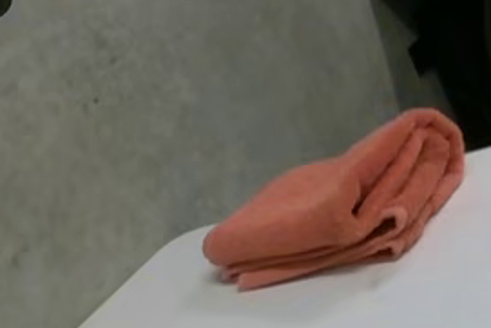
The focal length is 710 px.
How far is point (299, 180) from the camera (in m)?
0.694
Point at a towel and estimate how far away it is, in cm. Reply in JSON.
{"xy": [359, 205], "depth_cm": 57.9}
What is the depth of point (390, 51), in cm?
167.9
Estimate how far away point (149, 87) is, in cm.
99.9
